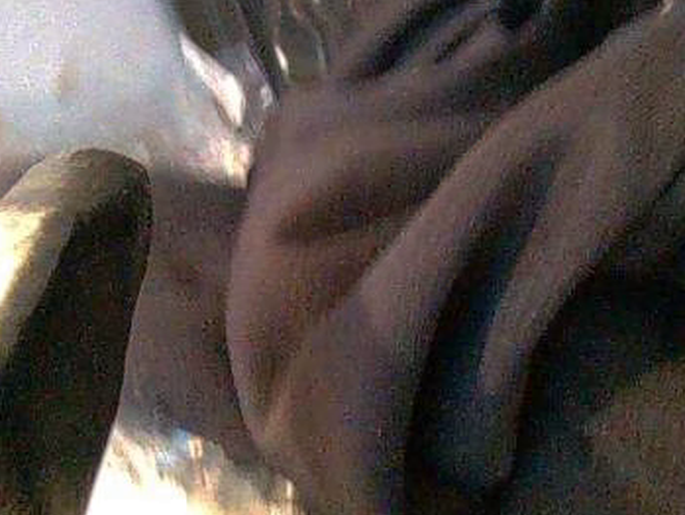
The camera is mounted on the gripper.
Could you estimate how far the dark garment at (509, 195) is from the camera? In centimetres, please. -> The dark garment at (509, 195) sits about 9.2 centimetres away.
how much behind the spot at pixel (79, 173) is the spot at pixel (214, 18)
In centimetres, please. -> Roughly 20.2 centimetres farther from the camera.
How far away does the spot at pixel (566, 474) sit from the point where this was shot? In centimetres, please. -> Around 10.4 centimetres.
